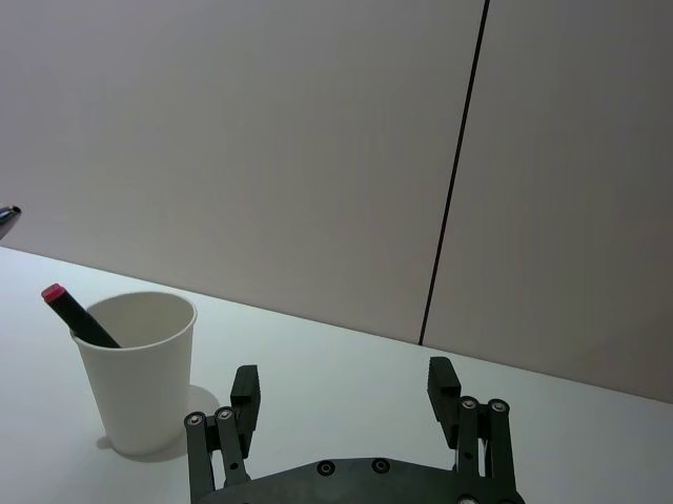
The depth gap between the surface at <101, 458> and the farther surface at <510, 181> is 9.3 cm.
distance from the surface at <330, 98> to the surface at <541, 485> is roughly 41.9 cm
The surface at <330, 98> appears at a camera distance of 44.8 cm.
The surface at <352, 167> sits 46.5 cm from the camera.
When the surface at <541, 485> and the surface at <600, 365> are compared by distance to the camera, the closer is the surface at <541, 485>.
